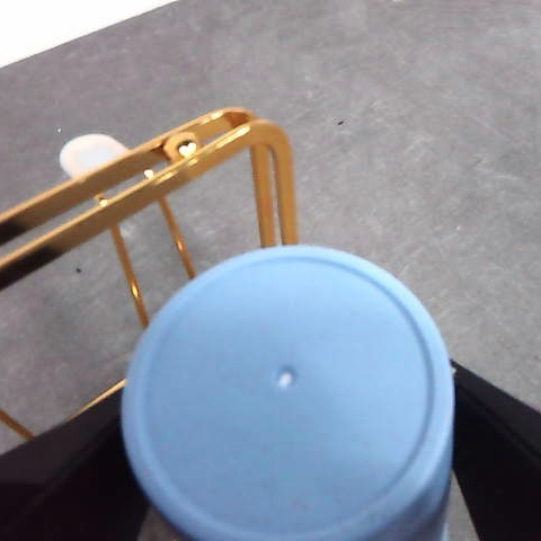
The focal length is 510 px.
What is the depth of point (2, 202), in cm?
37.1
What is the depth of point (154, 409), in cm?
8.5
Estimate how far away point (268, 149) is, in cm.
14.1
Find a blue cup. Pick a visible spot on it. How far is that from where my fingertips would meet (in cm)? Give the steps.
Where the fingertips would meet: pixel (304, 374), depth ≈ 13.3 cm
Blue cup: pixel (287, 406), depth ≈ 8.3 cm
Forward = object depth − fingertip depth = 8.3 − 13.3 = -5.0 cm
Right of the fingertips ≈ -0.3 cm
Down from the fingertips ≈ -0.5 cm
Distance = √(forward² + right² + down²) = √((-5.0)² + (-0.3)² + (-0.5)²) = 5.0 cm
